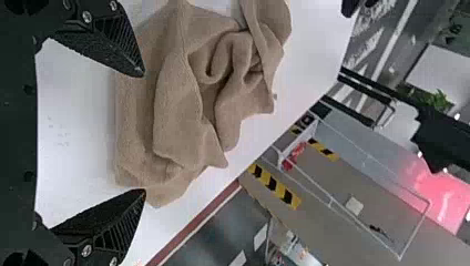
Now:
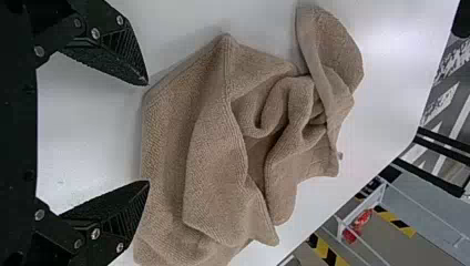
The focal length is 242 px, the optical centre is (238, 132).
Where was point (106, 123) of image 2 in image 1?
[85, 76]
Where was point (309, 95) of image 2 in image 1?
[248, 48]
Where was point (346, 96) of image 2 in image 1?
[277, 48]
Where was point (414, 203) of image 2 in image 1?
[338, 134]
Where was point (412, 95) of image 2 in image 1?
[335, 44]
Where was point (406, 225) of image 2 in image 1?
[331, 152]
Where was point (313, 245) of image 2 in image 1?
[257, 175]
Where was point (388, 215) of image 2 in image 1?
[318, 145]
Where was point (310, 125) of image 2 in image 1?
[250, 72]
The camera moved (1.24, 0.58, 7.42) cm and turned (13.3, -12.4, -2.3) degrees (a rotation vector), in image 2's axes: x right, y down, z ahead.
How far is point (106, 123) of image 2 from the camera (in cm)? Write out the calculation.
In image 1: (85, 76)
Lens distortion: small
Corrected for the turn = (85, 76) rotated by (-13.3, 12.4, 2.3) degrees = (154, 132)
Parallax in x = 154 - 106 = 48 px
Pixels from centre = 154 - 238 = -84 px
Depth = (focal length * move right - pixels from centre * move ahead) / parallax = (242 * 1.24 - (-84) * 7.42) / 48 = (300.08 - (-623.28)) / 48 = 923.36 / 48 = 19.2 cm
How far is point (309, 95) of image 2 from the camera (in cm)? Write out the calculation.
In image 1: (248, 48)
Lens distortion: small
Corrected for the turn = (248, 48) rotated by (-13.3, 12.4, 2.3) degrees = (302, 107)
Parallax in y = 107 - 95 = 12 px
Pixels from centre = 107 - 132 = -25 px
Depth = (focal length * move down - pixels from centre * move ahead) / parallax = (242 * 0.58 - (-25) * 7.42) / 12 = (140.36 - (-185.5)) / 12 = 325.86 / 12 = 27.2 cm
